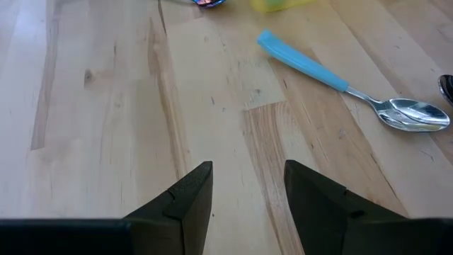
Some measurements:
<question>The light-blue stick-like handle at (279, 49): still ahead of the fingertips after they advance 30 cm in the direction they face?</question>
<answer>No</answer>
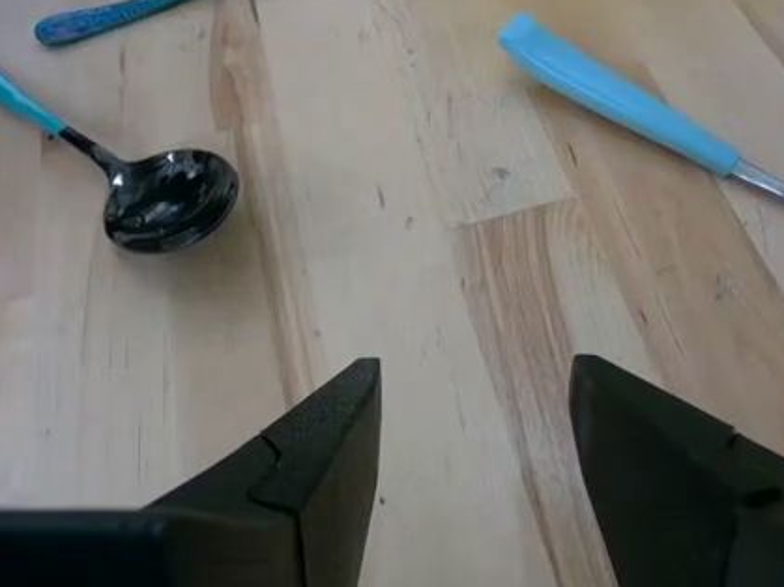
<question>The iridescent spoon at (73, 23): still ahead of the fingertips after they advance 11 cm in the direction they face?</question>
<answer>Yes</answer>
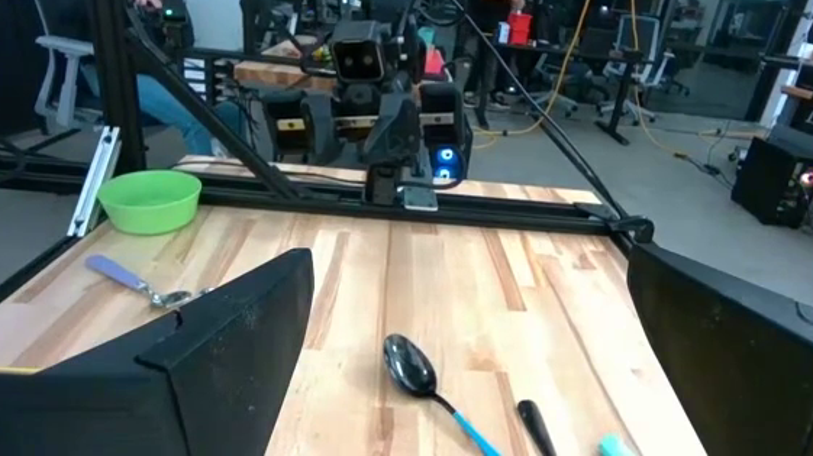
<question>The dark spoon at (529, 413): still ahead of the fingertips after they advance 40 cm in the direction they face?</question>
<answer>No</answer>
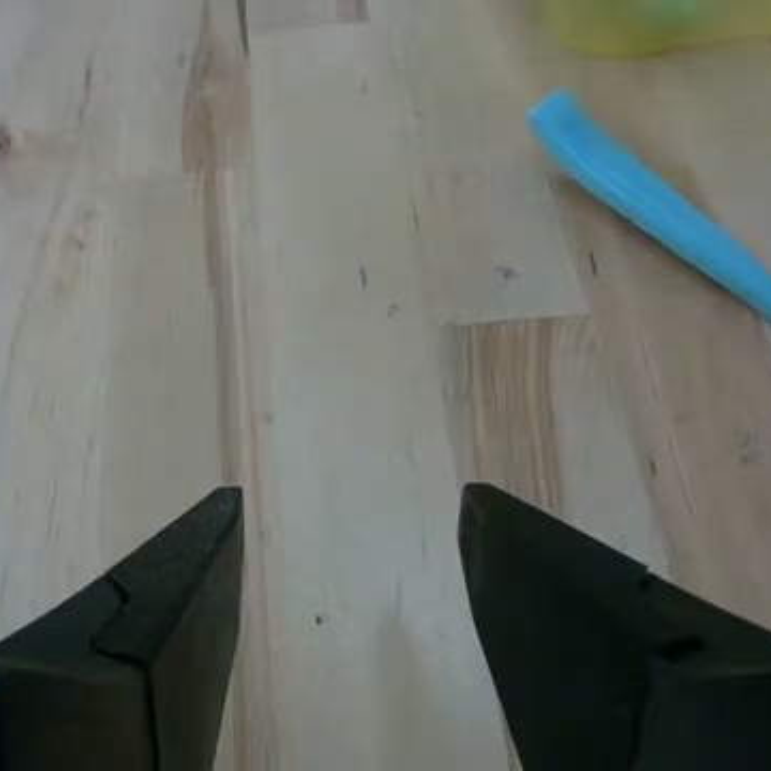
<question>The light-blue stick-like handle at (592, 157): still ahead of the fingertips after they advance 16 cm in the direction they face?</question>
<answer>No</answer>
